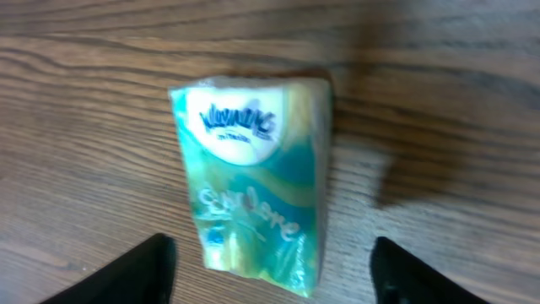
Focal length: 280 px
distance camera the point at <343, 28>
(in mm) No need to be exact. Tell me briefly.
=> 90 mm.
What's the additional depth of the point at <16, 273> compared with the point at <464, 102>? (in mm) No need to be exact. Tell me briefly.
=> 170 mm farther.
Please tell me whether the point at <463, 89> or the point at <166, 232> is farther from the camera. Answer in a sentence.
=> The point at <166, 232> is deeper.
please estimate depth for the point at <327, 18>
(in mm) No need to be exact. Tell me briefly.
=> Depth: 90 mm.
What's the length of the vector from the point at <327, 18> to the point at <16, 273>? (in mm) No need to be exact. Tell me briefly.
=> Close to 344 mm.
How far is the point at <166, 232> from the point at <463, 89>? (in mm) No need to be exact. Answer in a sentence.
=> My estimate is 156 mm.
What's the z-distance of the point at <356, 48> from the camera? (in mm) No need to be exact. Tell me briefly.
=> Around 91 mm.
